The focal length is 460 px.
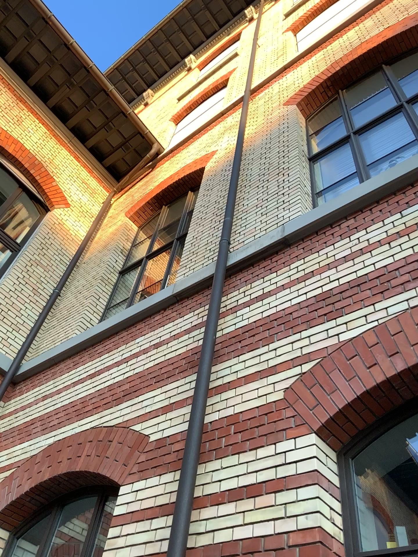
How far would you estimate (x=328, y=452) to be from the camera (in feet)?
8.21

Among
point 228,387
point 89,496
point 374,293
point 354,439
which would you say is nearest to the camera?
point 354,439

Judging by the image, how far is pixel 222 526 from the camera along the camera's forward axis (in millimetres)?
2490

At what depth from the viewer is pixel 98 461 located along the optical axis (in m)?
3.70

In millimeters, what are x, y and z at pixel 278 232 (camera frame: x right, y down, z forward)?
(619, -355, 4062)

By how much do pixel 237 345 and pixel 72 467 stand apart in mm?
1785

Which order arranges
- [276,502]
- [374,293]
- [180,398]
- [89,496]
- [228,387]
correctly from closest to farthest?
[276,502] → [374,293] → [228,387] → [180,398] → [89,496]

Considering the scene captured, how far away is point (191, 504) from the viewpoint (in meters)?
2.63

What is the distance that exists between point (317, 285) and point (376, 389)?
103 centimetres

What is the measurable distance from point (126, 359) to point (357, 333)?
2.45 metres

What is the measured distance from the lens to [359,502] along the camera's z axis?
2.75 m

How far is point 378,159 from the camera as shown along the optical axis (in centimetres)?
484

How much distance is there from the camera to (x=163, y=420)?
347 centimetres

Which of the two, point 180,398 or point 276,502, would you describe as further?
point 180,398

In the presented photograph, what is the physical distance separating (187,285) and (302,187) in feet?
5.08

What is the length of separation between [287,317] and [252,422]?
829mm

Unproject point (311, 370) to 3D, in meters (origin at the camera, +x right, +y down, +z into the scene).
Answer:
(0.64, 0.60, 2.87)

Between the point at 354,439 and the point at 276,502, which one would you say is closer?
the point at 276,502

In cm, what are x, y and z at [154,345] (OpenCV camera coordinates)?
(-50, 68, 431)

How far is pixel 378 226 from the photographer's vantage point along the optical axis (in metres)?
3.38

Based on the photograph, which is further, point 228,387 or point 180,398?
point 180,398

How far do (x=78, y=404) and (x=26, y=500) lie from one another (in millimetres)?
910

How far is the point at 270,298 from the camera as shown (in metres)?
3.64
